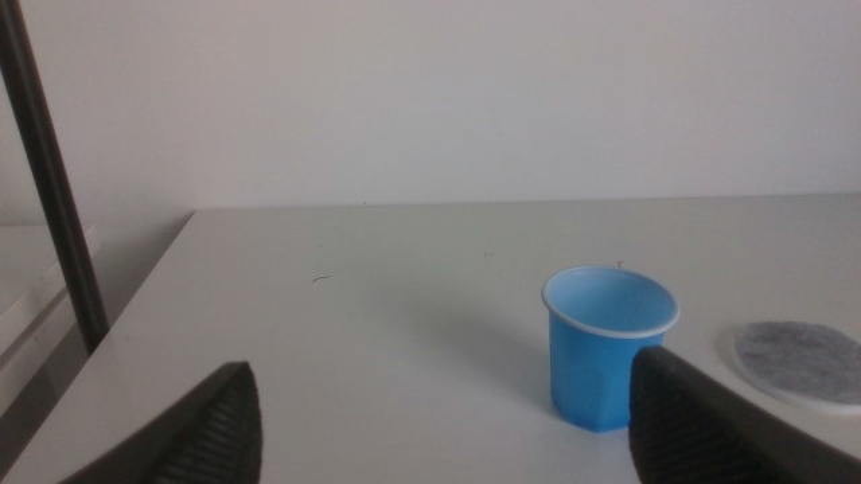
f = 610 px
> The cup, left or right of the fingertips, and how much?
right 8.6 cm
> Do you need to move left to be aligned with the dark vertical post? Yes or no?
yes
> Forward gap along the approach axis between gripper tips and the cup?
16.7 cm
